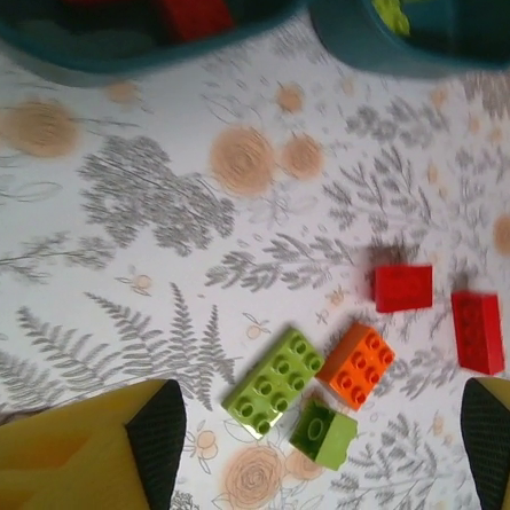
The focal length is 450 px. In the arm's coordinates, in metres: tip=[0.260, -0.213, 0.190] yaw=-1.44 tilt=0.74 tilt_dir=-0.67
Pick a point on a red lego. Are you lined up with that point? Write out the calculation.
Red lego: pixel (477, 321)
Spot straight below the gripper: (142, 312)
Gap right in the picture ≈ 0.245 m
Gap up in the picture ≈ -0.025 m
Picture right, in the arm's axes = (cos(yaw), sin(yaw)) = (cos(-1.44), sin(-1.44)) = (0.130, -0.991)
Picture up, in the arm's axes = (-sin(yaw), cos(yaw)) = (0.991, 0.130)
Move = gap right × picture right + gap up × picture up = 0.245 × (0.130, -0.991) + (-0.025) × (0.991, 0.130) = (0.007, -0.246) m
New position = tip + move = (0.260, -0.213) + (0.007, -0.246) = (0.267, -0.459) m
Distance to move = √(0.007² + (-0.246)²) = 0.246 m
Lined up (within 0.02 m)? 0.246 ≥ 0.02, so no
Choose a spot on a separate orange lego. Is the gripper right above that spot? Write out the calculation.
Separate orange lego: pixel (362, 355)
Spot straight below the gripper: (142, 312)
Gap right in the picture ≈ 0.133 m
Gap up in the picture ≈ -0.038 m
Picture right, in the arm's axes = (cos(yaw), sin(yaw)) = (cos(-1.44), sin(-1.44)) = (0.130, -0.991)
Picture up, in the arm's axes = (-sin(yaw), cos(yaw)) = (0.991, 0.130)
Move = gap right × picture right + gap up × picture up = 0.133 × (0.130, -0.991) + (-0.038) × (0.991, 0.130) = (-0.020, -0.137) m
New position = tip + move = (0.260, -0.213) + (-0.020, -0.137) = (0.240, -0.350) m
Distance to move = √((-0.020)² + (-0.137)²) = 0.138 m
Lined up (within 0.02 m)? 0.138 ≥ 0.02, so no
